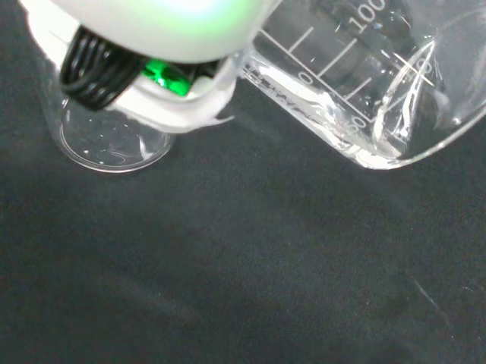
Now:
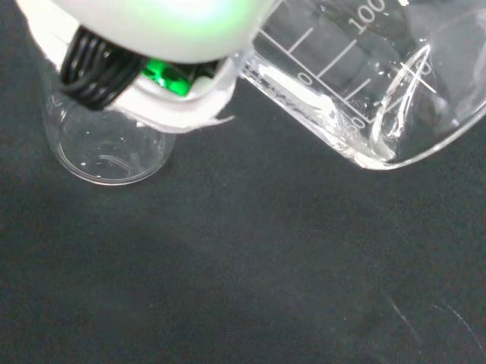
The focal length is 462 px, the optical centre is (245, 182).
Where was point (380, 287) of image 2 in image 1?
[404, 269]
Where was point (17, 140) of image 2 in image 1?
[18, 131]
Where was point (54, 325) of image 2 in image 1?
[59, 316]
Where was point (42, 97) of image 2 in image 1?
[43, 87]
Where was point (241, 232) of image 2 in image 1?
[253, 216]
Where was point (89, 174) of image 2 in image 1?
[91, 161]
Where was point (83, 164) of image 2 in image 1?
[85, 151]
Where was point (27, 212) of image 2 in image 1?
[29, 202]
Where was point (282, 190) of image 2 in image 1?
[294, 173]
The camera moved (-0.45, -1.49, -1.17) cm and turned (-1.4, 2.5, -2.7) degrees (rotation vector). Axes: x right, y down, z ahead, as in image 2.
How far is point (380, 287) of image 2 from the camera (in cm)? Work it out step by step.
Match in image 1: (404, 269)
Lens distortion: small
With the camera's turn undone = (404, 269) rotated by (1.4, -2.5, 2.7) degrees = (377, 263)
Parallax in y = 263 - 287 = -24 px
Pixels from centre = 263 - 182 = 81 px
Depth = (focal length * move down - pixels from centre * move ahead) / parallax = (462 * (-1.49) - 81 * (-1.17)) / (-24) = (-688.38 - (-94.77)) / (-24) = -593.61 / (-24) = 24.7 cm
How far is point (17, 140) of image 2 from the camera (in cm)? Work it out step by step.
Match in image 1: (18, 131)
Lens distortion: small
With the camera's turn undone = (18, 131) rotated by (1.4, -2.5, 2.7) degrees = (-5, 107)
Parallax in y = 107 - 140 = -33 px
Pixels from centre = 107 - 182 = -75 px
Depth = (focal length * move down - pixels from centre * move ahead) / parallax = (462 * (-1.49) - (-75) * (-1.17)) / (-33) = (-688.38 - 87.75) / (-33) = -776.13 / (-33) = 23.5 cm
